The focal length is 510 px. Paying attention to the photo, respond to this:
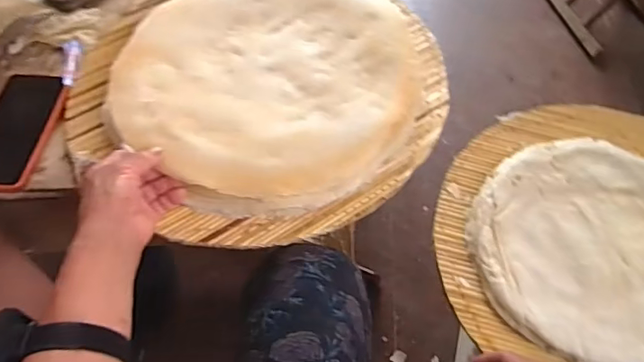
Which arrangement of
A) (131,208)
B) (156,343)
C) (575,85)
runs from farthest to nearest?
(575,85) → (156,343) → (131,208)

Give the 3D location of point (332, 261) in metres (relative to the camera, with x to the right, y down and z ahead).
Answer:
(0.012, 0.083, 0.521)

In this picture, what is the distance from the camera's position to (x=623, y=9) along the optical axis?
1308 mm

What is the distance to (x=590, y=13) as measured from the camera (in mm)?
1351

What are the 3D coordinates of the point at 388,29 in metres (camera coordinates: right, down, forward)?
(0.085, -0.189, 0.642)

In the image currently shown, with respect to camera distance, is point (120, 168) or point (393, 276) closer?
point (120, 168)

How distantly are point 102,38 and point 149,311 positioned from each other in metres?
0.525

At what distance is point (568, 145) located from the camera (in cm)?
78.0

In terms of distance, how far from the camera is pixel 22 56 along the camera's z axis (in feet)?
2.487

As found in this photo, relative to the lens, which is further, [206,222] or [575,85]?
[575,85]

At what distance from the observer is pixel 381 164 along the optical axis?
577 millimetres

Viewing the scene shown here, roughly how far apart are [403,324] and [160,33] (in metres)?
0.656

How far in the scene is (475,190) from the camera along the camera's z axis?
2.553 feet

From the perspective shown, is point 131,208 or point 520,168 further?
point 520,168

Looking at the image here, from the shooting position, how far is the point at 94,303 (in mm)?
437

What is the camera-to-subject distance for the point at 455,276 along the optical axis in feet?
2.301

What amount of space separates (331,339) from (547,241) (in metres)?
0.379

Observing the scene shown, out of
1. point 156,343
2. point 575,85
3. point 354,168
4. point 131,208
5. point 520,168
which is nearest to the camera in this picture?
point 131,208

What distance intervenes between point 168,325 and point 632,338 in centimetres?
82.2

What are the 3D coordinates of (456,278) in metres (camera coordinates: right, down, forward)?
(0.191, 0.138, 0.699)

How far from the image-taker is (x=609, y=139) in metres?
0.810

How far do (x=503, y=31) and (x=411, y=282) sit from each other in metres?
0.823

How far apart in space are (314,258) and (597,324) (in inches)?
15.77
